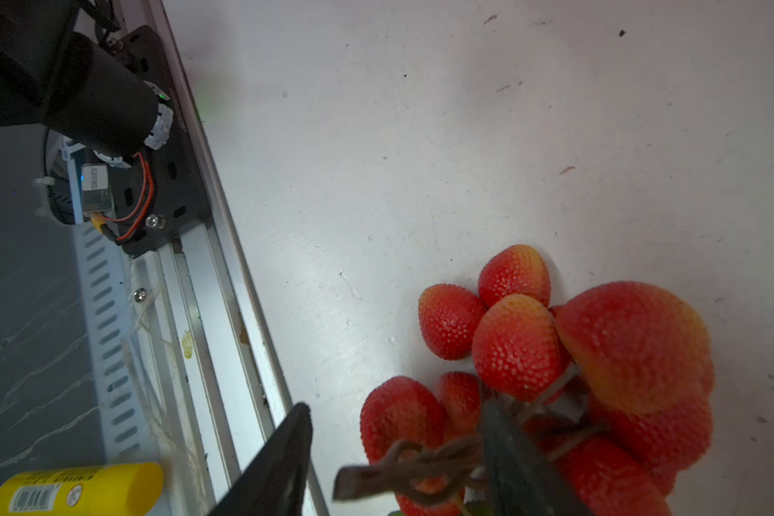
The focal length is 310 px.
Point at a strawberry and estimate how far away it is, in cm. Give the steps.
Location: (450, 307)
Endpoints: (433, 352), (459, 287)
Size in the image = sqrt((459 - 433)**2 + (352 - 287)**2) = 70 px
Real size ~ 3.4 cm
Depth = focal length * real size / size in the image = 310 * 3.4 / 70 = 15.1 cm
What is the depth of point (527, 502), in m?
0.066
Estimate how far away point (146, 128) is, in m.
0.236
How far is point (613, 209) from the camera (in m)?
0.184
